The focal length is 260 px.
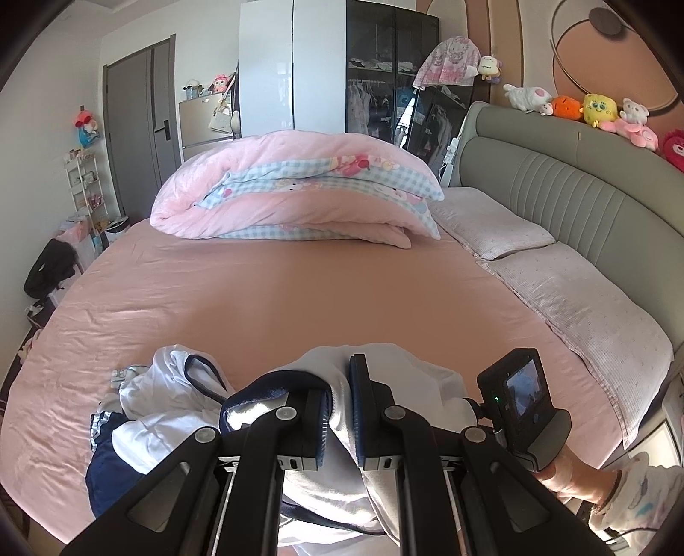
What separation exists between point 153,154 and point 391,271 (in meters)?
2.664

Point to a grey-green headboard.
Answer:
[573, 188]

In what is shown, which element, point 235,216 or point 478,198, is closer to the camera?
point 235,216

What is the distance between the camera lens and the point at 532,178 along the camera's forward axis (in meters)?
0.826

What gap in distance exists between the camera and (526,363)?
197 mm

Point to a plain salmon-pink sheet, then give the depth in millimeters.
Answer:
(324, 299), 610 millimeters

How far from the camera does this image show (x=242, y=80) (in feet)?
4.453

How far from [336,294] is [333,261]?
0.150m

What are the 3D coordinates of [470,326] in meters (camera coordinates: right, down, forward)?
(0.298, 0.078, 0.533)

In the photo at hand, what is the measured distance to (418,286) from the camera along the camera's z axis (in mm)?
652

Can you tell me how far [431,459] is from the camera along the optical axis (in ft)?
0.182

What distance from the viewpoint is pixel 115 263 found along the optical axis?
0.756 m

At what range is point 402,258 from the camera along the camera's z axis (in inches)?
30.32

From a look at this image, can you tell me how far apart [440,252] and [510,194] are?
0.601 m

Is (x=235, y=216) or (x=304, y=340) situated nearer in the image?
(x=304, y=340)

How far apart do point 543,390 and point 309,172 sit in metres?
0.761

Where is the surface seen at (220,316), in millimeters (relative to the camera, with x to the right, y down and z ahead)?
(-267, 55, 555)

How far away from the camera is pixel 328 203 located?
0.719m

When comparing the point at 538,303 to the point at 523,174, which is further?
the point at 523,174

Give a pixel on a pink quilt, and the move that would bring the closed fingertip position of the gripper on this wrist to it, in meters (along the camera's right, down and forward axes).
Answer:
[295, 188], offset (-0.125, -0.339, 0.593)
